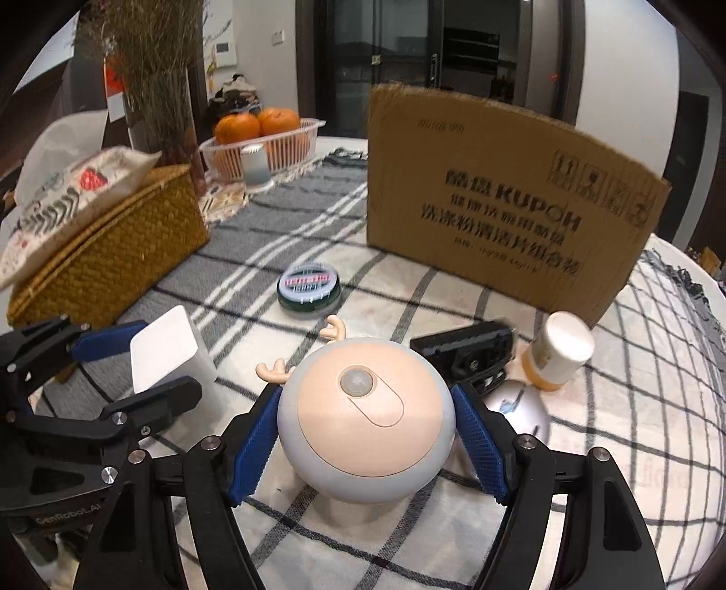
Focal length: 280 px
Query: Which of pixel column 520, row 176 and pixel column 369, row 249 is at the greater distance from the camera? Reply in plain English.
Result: Pixel column 369, row 249 is the more distant one.
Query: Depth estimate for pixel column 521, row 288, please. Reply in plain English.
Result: Its depth is about 207mm.
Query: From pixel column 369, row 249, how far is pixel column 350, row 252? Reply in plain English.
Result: Close to 19mm.
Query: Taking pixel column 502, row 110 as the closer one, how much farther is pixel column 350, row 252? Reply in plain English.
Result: Just about 137mm.
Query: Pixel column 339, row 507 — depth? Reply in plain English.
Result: 116mm.
